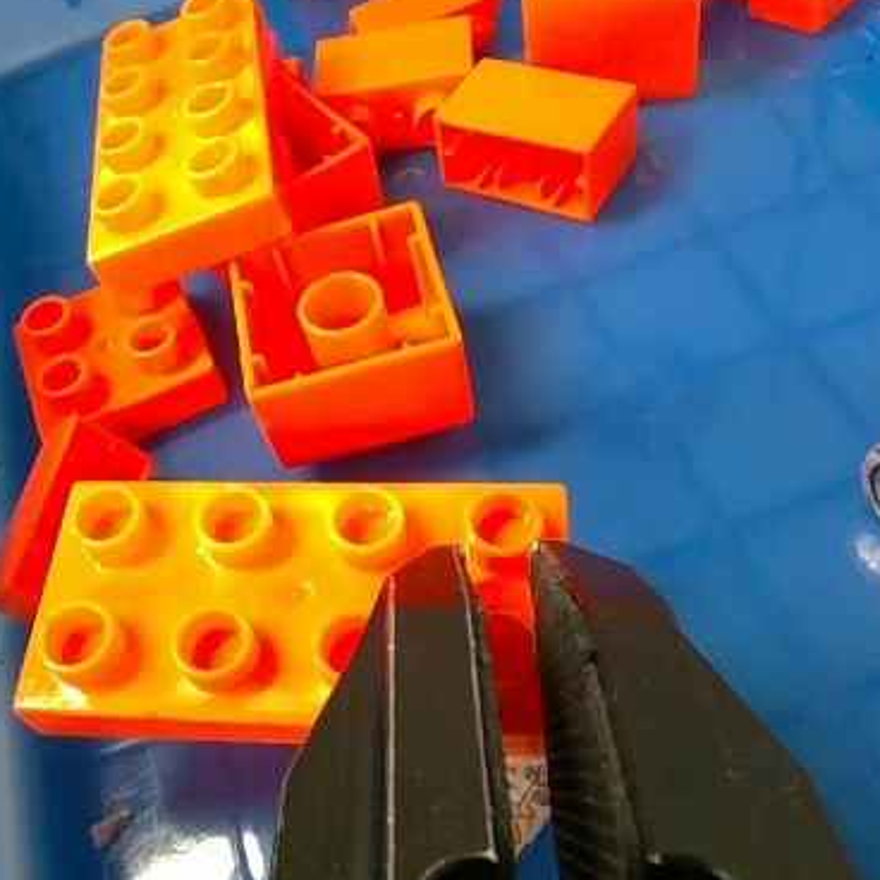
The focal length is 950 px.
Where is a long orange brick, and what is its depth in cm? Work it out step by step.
Position in the image: (300, 606)
Endpoints: (290, 742), (292, 484)
Size in pixels = sqrt((292 - 290)**2 + (742 - 484)**2) = 258 px
Physical size ~ 3.1 cm
Depth = focal length * physical size / size in pixels = 950 * 3.1 / 258 = 11.4 cm
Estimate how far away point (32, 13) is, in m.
0.23
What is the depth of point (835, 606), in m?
0.12
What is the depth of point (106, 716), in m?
0.10
